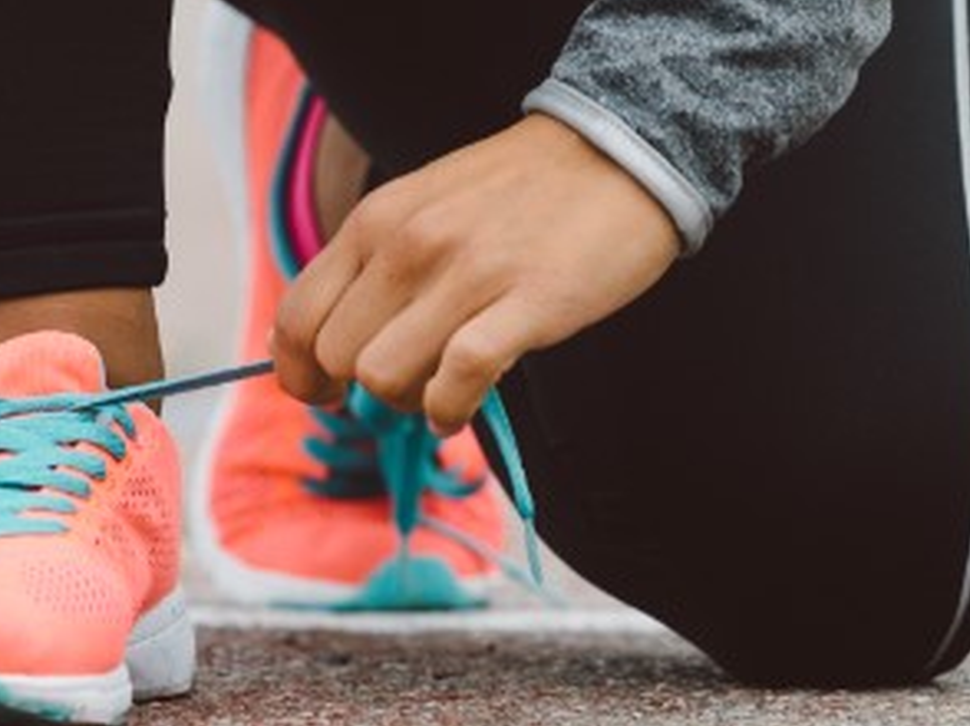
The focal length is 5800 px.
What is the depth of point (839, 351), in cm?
186.4
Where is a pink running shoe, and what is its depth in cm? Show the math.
Pixel: (305, 457)
Edge pixels: (219, 8), (371, 608)
Apparent span = √((371 - 219)² + (608 - 8)²) = 619 px
Physical span ≈ 22.6 cm
Distance = focal length · physical span / apparent span = 5800 · 22.6 / 619 = 211.8 cm
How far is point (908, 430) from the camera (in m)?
1.86
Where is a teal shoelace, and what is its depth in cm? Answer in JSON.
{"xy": [64, 460], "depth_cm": 173.6}
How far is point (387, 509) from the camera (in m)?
2.10
